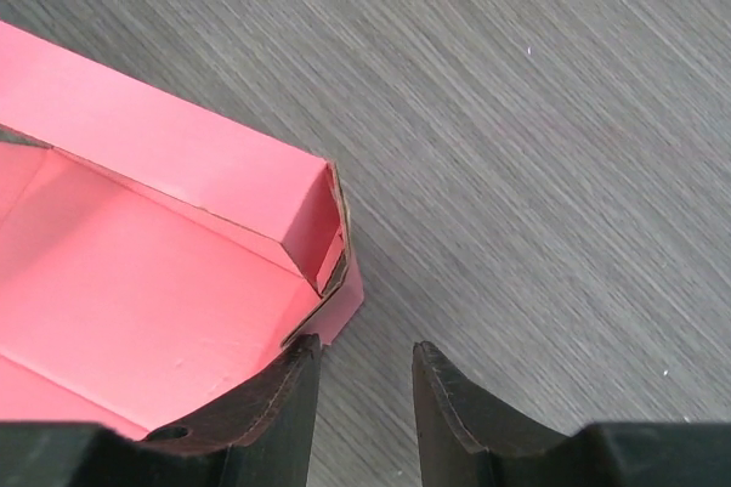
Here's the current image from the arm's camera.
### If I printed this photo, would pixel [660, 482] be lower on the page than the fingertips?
Yes.

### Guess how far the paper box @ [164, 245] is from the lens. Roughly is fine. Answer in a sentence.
The distance from the camera to the paper box comes out to 7in.

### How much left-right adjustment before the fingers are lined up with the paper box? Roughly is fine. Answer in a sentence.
Compared with the fingertips, the paper box sits off to the side by 3in to the left.

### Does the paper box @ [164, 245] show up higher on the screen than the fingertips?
Yes.

